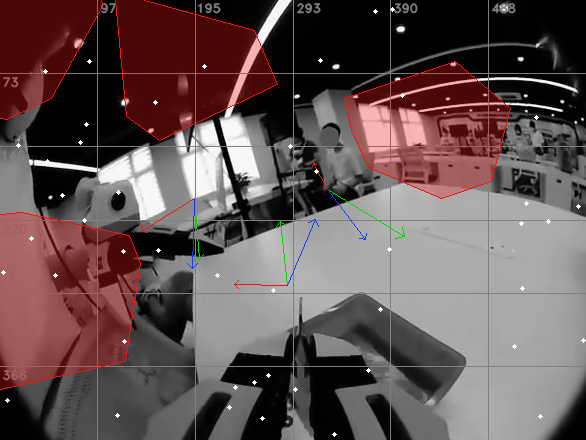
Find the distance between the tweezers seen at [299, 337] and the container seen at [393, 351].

Approx. 6.3 inches

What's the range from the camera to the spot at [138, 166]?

Approx. 134.4 inches

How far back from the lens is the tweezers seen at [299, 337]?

Approx. 4.1 inches

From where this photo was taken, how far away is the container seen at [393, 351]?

Approx. 7.1 inches

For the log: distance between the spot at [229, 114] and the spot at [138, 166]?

Approx. 90.4 inches

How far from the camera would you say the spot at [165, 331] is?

Approx. 26.1 inches

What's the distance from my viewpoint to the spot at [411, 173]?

Approx. 99.6 inches

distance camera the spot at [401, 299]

Approx. 10.6 inches

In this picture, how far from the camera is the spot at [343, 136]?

Approx. 143.2 inches

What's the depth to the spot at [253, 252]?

Approx. 24.4 inches

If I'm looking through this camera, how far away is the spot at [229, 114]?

Approx. 152.1 inches

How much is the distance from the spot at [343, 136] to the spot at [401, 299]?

Approx. 152.6 inches

